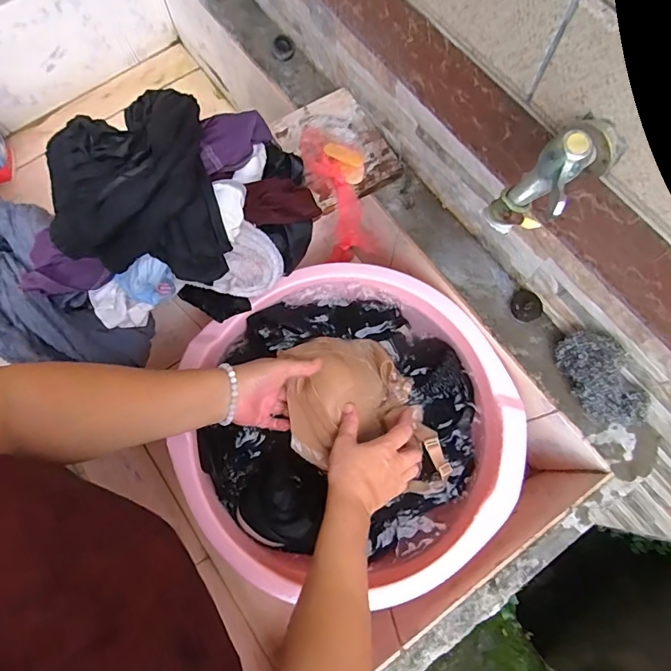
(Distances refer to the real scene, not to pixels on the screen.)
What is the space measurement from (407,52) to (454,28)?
0.280ft

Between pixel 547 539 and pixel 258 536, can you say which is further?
pixel 258 536

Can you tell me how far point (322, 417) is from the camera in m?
0.537

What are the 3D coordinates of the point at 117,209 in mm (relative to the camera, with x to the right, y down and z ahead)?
(-200, -115, 413)

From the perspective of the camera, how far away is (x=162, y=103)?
1.442 ft

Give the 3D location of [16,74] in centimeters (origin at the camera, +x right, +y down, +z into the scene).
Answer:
(-56.6, -46.4, 79.7)

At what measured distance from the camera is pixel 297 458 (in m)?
0.558

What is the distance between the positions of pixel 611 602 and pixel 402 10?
4.384ft

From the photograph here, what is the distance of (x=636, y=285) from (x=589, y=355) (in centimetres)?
11.1

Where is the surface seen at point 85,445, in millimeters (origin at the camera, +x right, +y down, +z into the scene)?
(-213, 94, 383)

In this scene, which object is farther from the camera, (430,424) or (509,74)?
(430,424)

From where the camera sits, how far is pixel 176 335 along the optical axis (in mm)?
659

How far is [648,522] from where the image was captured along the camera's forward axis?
663 millimetres

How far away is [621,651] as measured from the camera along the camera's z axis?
102.5cm

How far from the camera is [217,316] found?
0.552 meters

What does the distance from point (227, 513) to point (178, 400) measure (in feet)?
0.563

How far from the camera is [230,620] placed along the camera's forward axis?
585mm

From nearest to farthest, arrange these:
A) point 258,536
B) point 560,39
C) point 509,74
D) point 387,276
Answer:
point 560,39 < point 509,74 < point 258,536 < point 387,276

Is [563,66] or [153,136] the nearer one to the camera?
[563,66]

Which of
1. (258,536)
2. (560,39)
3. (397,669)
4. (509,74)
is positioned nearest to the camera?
(560,39)

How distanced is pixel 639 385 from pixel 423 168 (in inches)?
14.57

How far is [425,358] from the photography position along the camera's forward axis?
0.589 m

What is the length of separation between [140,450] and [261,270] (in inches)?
13.21
